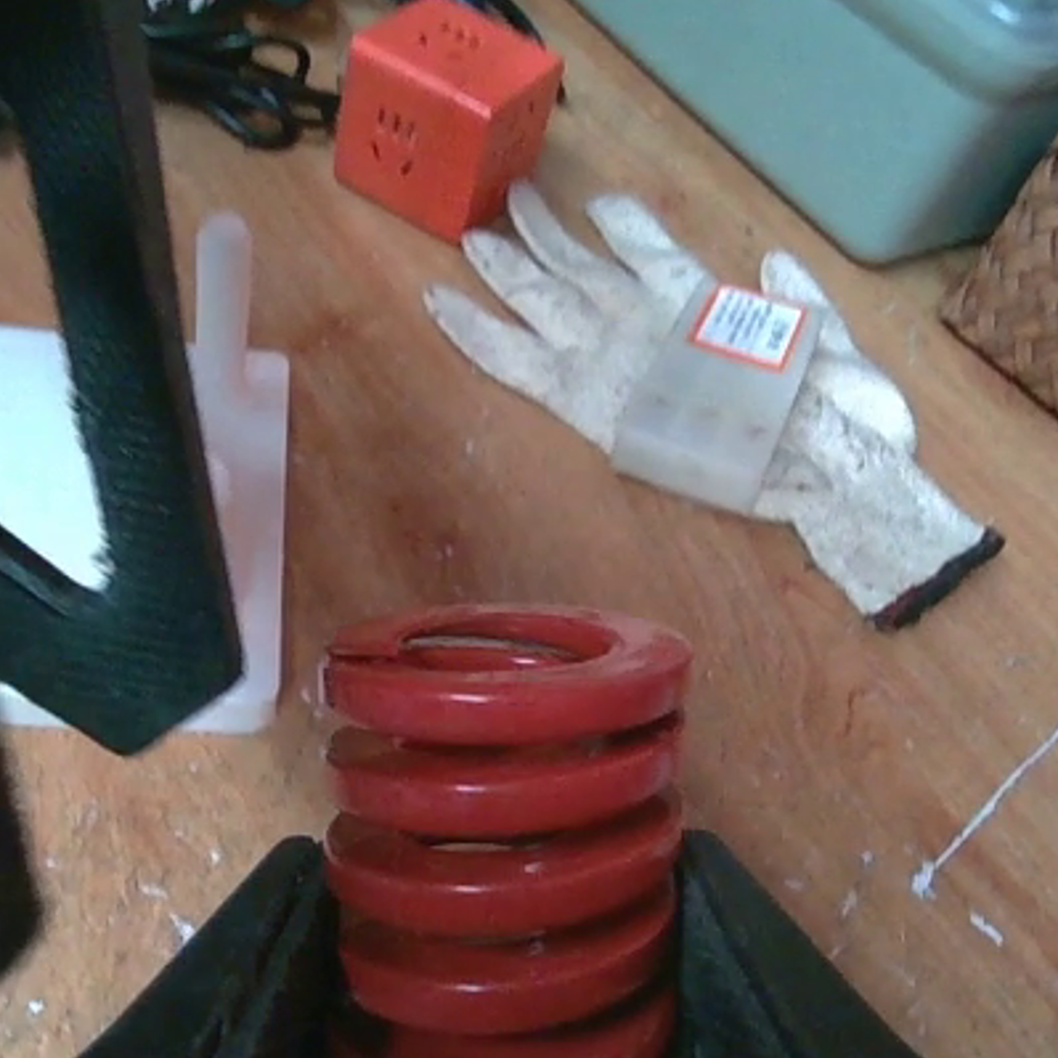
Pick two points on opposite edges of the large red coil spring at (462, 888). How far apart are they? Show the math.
Actual span ≈ 2.7 cm
Endpoints: (332, 888), (672, 888)
Span in the image = 672 − 332 = 340 px
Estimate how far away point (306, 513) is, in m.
0.300
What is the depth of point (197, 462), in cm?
9.3
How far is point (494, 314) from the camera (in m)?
0.373
